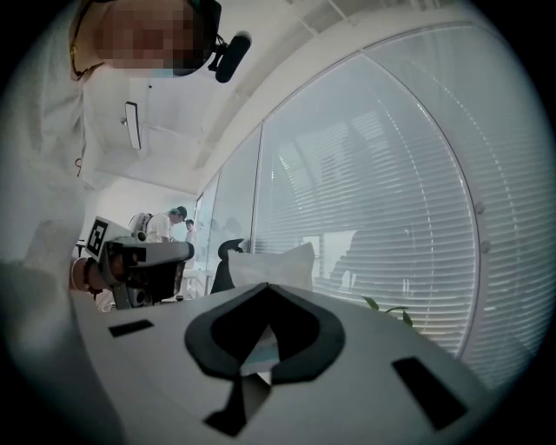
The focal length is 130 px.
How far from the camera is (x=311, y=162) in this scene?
663 millimetres

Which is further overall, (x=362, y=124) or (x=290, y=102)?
(x=290, y=102)

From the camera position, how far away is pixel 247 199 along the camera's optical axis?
110.0cm

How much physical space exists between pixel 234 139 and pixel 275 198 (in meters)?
1.51

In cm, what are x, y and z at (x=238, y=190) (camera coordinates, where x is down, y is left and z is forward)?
(-29.9, 36.5, 127.2)

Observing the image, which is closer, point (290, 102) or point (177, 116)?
point (290, 102)

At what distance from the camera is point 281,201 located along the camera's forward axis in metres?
0.79

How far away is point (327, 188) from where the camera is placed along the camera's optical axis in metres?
0.57

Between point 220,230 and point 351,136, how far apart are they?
1473 mm

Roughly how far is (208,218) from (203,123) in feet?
6.37

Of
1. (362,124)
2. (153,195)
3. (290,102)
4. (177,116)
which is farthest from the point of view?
(153,195)

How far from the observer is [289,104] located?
0.91 m

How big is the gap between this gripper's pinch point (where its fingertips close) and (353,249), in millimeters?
463

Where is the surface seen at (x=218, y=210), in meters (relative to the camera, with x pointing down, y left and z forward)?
(-0.129, 0.744, 1.648)

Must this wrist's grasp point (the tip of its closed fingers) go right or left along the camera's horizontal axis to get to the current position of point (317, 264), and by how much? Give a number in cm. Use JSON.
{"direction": "right", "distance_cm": 19.7}

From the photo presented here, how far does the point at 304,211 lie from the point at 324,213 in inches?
4.41

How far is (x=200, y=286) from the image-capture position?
119.0cm

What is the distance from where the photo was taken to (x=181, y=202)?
309.5 cm

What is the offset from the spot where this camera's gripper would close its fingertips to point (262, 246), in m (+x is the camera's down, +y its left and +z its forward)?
(0.117, 0.072, 0.740)

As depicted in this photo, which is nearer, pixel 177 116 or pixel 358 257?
pixel 358 257

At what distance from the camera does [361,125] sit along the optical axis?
462 mm

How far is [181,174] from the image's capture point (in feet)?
10.29

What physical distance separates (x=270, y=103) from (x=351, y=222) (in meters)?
1.49

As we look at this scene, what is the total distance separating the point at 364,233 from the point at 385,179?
0.22 m

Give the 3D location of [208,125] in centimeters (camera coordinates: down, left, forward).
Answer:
(-192.7, 133.5, 214.9)

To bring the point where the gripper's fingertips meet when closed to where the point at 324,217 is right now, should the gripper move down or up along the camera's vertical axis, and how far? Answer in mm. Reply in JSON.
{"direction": "up", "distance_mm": 66}

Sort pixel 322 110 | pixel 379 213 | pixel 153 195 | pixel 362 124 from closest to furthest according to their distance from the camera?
pixel 379 213, pixel 362 124, pixel 322 110, pixel 153 195
